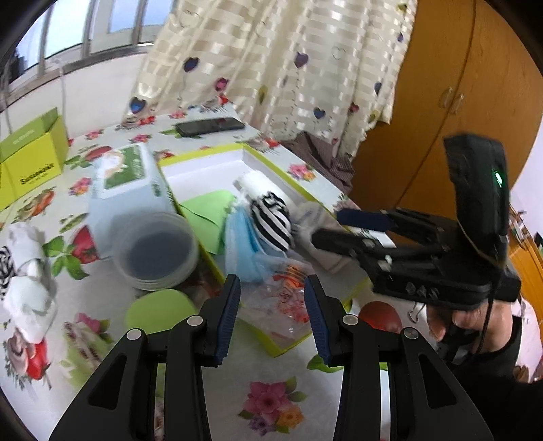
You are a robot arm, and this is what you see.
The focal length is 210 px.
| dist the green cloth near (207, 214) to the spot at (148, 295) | 0.126 m |
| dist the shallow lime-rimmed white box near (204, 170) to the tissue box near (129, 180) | 0.149 m |
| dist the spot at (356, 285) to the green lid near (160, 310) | 0.198 m |
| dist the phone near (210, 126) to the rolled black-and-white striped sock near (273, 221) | 0.361 m |
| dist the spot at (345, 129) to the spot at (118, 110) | 0.852 m |
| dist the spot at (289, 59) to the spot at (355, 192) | 0.749 m |
